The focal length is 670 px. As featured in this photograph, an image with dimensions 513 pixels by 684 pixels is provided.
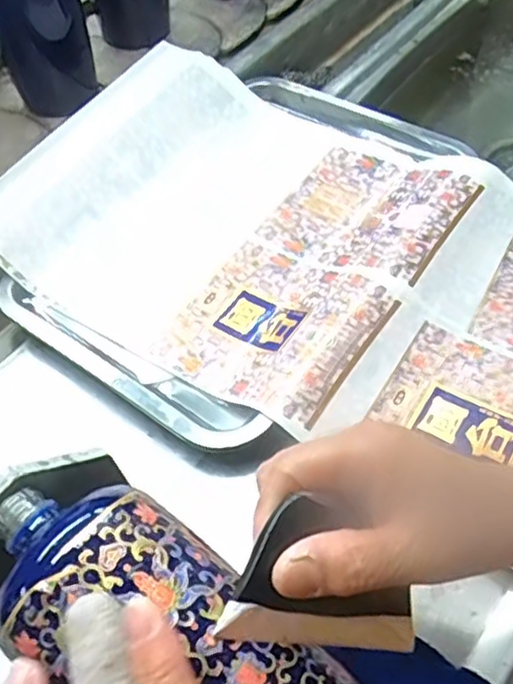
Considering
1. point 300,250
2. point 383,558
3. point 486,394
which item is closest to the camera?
point 383,558

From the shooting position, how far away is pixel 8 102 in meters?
0.673

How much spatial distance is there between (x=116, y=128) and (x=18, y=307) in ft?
0.621

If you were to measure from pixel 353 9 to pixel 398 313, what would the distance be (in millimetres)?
465

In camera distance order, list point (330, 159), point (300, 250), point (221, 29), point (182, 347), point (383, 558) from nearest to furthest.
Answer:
point (383, 558)
point (182, 347)
point (300, 250)
point (330, 159)
point (221, 29)

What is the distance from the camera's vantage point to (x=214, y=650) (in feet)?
0.807

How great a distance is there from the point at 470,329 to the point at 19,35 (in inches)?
18.21

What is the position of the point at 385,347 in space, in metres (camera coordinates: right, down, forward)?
(0.089, 0.003, 0.454)

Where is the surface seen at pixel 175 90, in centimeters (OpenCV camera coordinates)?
(-7.5, -23.4, 62.0)

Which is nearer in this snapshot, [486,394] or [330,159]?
[486,394]

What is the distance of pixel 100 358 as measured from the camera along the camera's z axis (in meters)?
0.473

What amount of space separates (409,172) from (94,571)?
431 mm

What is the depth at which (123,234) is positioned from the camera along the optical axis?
1.844ft

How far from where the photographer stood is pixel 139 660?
0.224 meters

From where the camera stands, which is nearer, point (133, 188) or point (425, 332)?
point (425, 332)

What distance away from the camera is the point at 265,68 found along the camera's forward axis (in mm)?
660

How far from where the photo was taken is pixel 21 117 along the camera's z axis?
655mm

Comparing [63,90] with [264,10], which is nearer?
[63,90]

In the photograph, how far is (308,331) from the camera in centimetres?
45.9

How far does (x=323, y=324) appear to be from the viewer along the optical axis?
0.458 metres

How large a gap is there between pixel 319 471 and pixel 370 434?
0.083 ft

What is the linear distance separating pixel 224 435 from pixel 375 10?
613 millimetres

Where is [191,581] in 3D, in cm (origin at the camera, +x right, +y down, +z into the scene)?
(-2.5, 9.3, 26.1)
